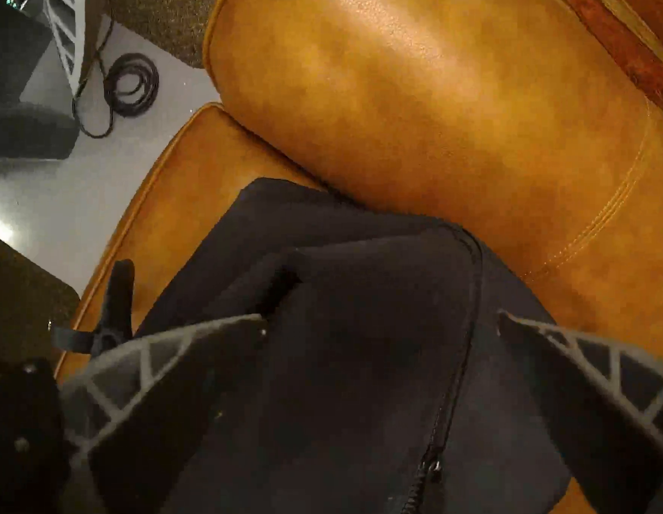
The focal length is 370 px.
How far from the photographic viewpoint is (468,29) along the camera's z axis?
231 mm

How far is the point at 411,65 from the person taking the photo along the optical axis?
238 millimetres

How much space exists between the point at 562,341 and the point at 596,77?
0.958 feet

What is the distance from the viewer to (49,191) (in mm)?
753

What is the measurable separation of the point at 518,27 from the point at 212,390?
299mm

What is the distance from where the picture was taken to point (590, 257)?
0.30m

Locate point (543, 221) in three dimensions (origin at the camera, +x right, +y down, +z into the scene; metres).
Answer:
(0.177, -0.028, 0.286)

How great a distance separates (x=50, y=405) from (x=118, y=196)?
835 mm

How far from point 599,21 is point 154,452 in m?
0.67

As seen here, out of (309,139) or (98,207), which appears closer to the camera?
(309,139)

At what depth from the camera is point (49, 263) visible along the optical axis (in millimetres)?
782

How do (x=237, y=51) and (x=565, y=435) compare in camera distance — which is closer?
(x=565, y=435)

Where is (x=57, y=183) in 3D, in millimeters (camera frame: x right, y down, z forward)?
(-587, -146, 753)

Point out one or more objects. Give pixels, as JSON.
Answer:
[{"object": "dark zipper", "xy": [434, 467]}]

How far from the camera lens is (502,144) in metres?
0.26

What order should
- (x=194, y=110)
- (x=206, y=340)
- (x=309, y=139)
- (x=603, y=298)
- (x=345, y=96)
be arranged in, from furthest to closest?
(x=194, y=110), (x=603, y=298), (x=309, y=139), (x=345, y=96), (x=206, y=340)

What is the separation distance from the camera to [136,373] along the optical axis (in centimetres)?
7.9

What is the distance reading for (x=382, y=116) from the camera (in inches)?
10.19
